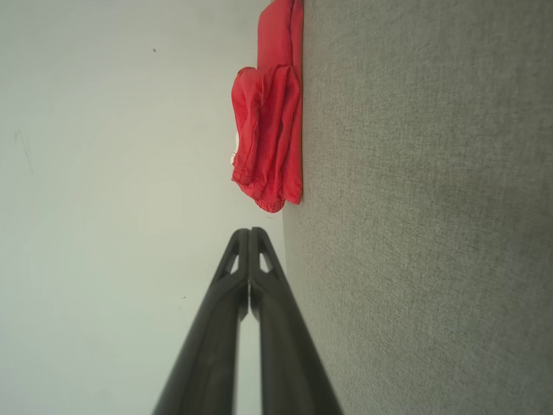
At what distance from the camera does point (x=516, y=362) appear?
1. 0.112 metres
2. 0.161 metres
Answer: 1
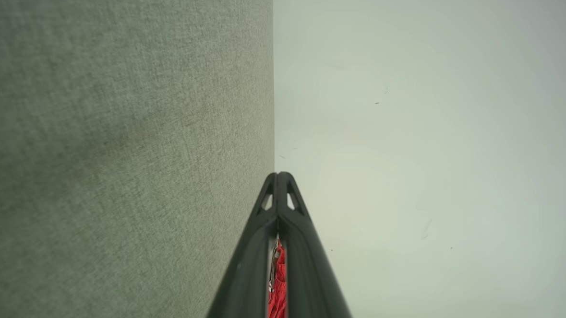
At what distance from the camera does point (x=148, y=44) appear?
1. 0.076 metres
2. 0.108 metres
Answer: 2
